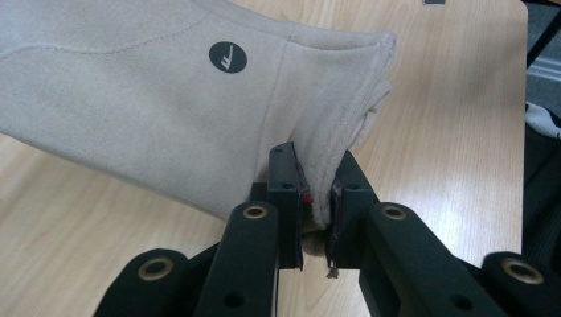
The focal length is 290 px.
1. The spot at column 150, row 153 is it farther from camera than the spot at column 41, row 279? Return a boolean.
False
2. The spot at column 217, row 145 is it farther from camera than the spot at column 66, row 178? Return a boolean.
False
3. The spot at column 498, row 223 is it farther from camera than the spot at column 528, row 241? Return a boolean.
False
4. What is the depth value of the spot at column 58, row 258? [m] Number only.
0.227
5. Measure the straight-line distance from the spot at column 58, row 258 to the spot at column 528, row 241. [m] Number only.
0.387
